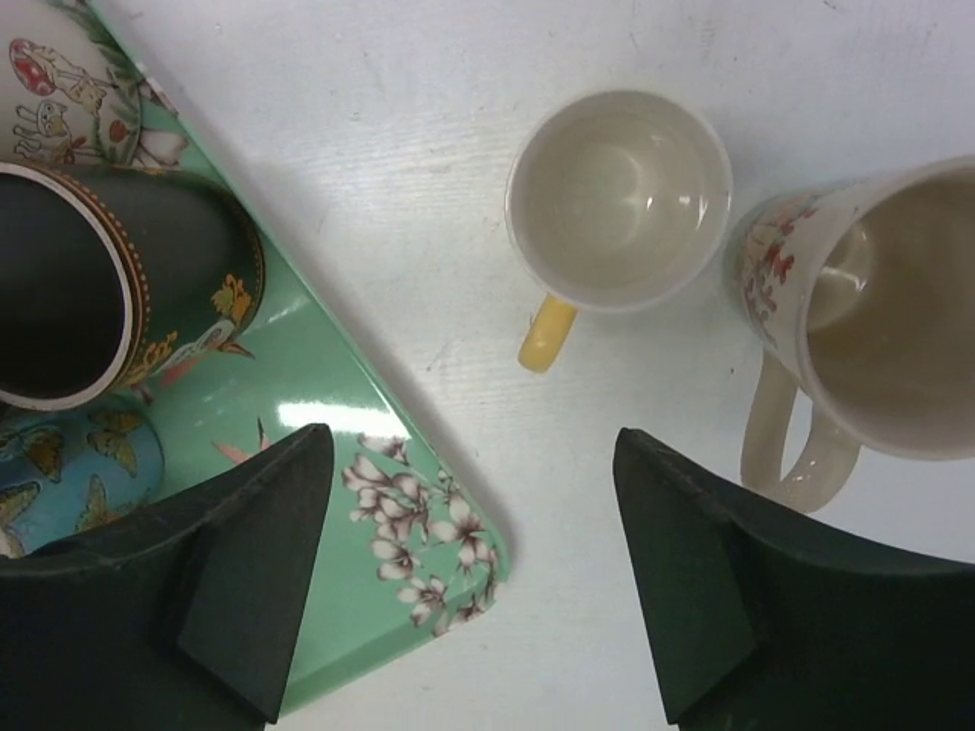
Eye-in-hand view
Prompt: Judging by the picture, is the dark cup located at [133, 267] right of the gripper or left of it?
Response: left

Prompt: Hey, quick one: is the mug located at [617, 201] or the handle located at [550, 328] farther from the gripper's fingertips?
Response: mug

